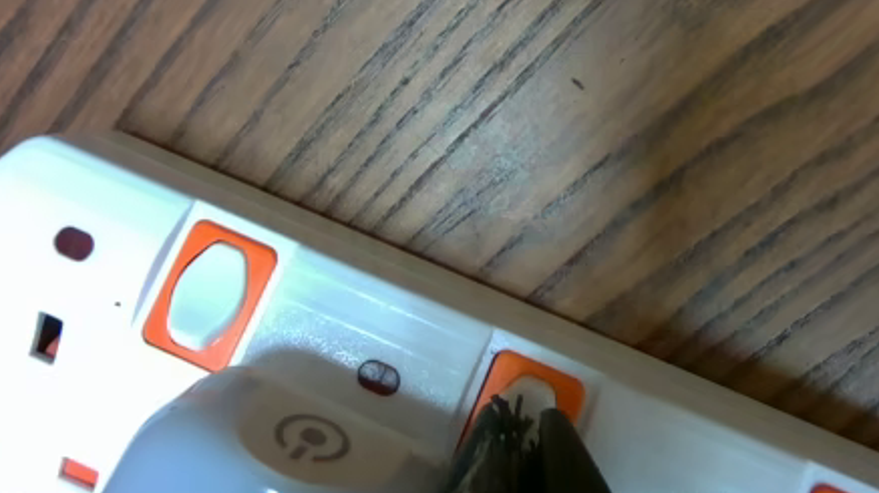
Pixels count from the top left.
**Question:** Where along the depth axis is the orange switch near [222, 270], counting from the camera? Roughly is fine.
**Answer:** Maybe 108mm.

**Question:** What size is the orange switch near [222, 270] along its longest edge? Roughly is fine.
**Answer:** Estimated 22mm.

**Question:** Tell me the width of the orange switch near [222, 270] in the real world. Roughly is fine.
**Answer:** Around 16mm across.

